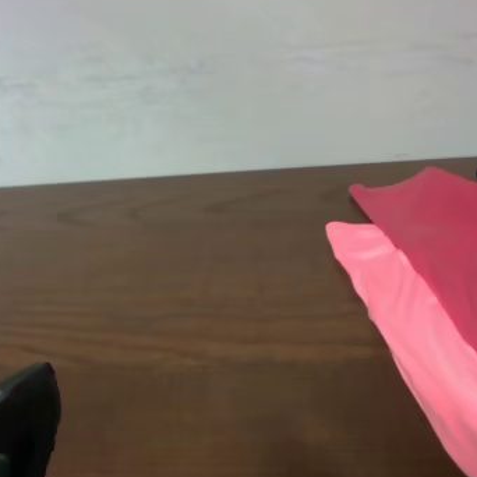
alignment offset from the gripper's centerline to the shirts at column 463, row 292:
Right by 14 cm / down by 12 cm
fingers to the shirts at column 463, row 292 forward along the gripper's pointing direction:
23 cm
